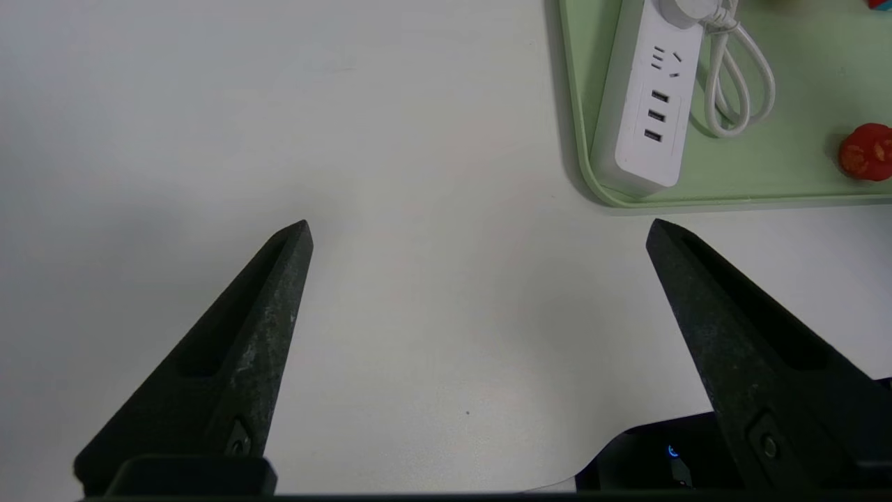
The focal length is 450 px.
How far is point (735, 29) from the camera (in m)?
0.306
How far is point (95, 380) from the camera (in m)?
0.224
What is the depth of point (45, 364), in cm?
22.0
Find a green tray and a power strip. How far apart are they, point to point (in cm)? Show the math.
Green tray: pixel (822, 37), depth ≈ 37.9 cm
Power strip: pixel (651, 74), depth ≈ 29.3 cm
Difference across the image ≈ 19.7 cm
Depth difference = 37.9 - 29.3 = 8.6 cm
Total distance = √(difference across the image² + depth difference²) = √(19.7² + 8.6²) = 21.5 cm
